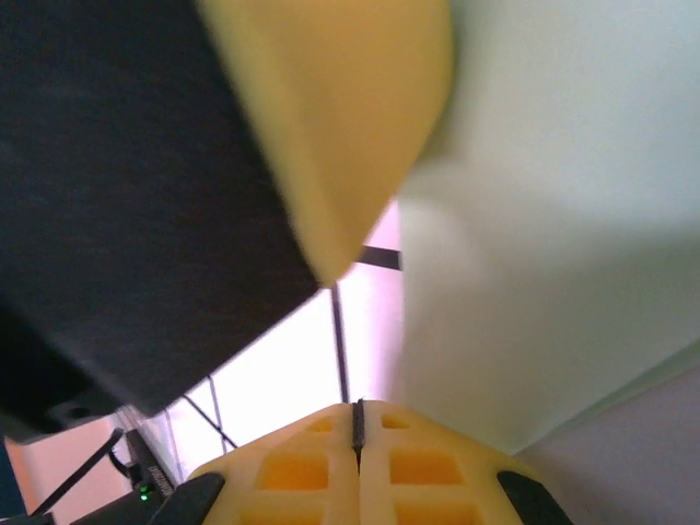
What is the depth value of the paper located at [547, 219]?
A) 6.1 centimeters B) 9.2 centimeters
A
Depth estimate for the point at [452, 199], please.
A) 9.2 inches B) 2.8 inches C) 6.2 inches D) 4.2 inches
B
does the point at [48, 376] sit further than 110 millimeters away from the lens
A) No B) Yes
A
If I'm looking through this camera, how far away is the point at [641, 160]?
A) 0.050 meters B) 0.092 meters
A
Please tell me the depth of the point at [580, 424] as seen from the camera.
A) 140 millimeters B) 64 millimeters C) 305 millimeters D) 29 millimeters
B
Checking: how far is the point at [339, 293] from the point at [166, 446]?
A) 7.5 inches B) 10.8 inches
B
